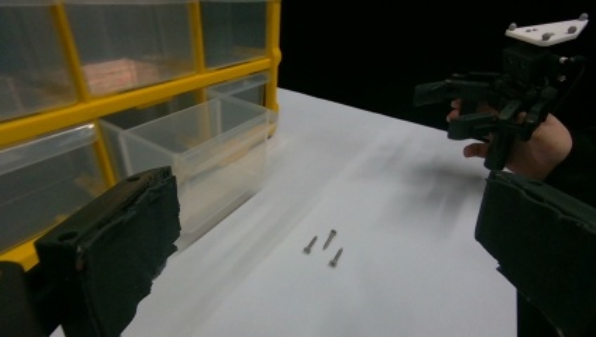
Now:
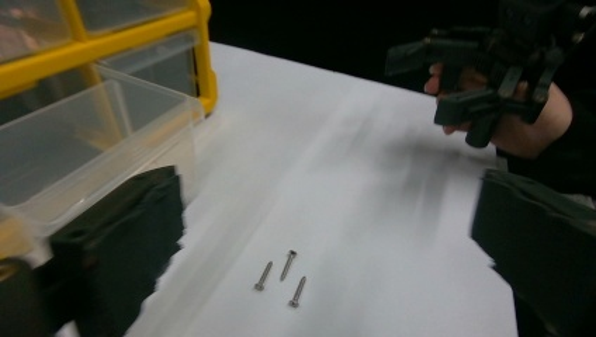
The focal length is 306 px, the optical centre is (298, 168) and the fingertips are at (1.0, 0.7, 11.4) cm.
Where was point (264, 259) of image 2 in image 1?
[311, 234]
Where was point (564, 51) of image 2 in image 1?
[558, 90]
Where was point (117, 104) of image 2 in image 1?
[214, 116]
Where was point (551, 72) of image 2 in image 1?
[542, 103]
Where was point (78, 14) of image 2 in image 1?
[202, 57]
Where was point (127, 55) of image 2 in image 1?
[224, 85]
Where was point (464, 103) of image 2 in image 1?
[470, 122]
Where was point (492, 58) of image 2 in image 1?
[499, 94]
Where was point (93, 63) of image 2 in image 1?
[204, 88]
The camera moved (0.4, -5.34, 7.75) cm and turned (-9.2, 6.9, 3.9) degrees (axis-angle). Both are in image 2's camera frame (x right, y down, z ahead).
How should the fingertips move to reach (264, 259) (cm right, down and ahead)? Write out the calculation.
Same point in image 1: (311, 234)
Lens distortion: small
Without the rotation = (311, 234) rotated by (9.2, -6.9, -3.9) degrees = (277, 184)
Disparity in y = 184 − 259 = -75 px
Pixels from centre = 184 − 168 = 16 px
Depth = (focal length × move down − pixels from centre × move ahead) / disparity = (306 × (-5.34) − 16 × 7.75) / (-75) = (-1634.04 − 124) / (-75) = -1758.04 / (-75) = 23.4 cm
Right of the camera = (x − centre x) × depth / focal length = (264 − 298) × 23.4 / 306 = -2.6 cm
Down from the camera = (y − centre y) × depth / focal length = (259 − 168) × 23.4 / 306 = 7.0 cm
Offset = (right, down, depth) − fingertips = (-2.6, 7.0, 23.4) − (1.0, 0.7, 11.4) = (-3.6, 6.3, 12.0) cm
Between the fingers? no
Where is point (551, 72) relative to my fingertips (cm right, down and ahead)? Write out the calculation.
Same point in image 1: (542, 103)
Lens distortion: small
Without the rotation = (542, 103) rotated by (9.2, -6.9, -3.9) degrees = (491, 42)
Disparity in x = 491 − 551 = -60 px
Pixels from centre = 491 − 298 = 193 px
Depth = (focal length × move right − pixels from centre × move ahead) / disparity = (306 × 0.4 − 193 × 7.75) / (-60) = (122.4 − 1495.75) / (-60) = -1373.35 / (-60) = 22.9 cm
Right of the camera ≈ 19.2 cm
Down from the camera ≈ -7.4 cm
Offset = (right, down, depth) − fingertips = (19.2, -7.4, 22.9) − (1.0, 0.7, 11.4) = (18.2, -8.1, 11.5) cm
Between the fingers? no
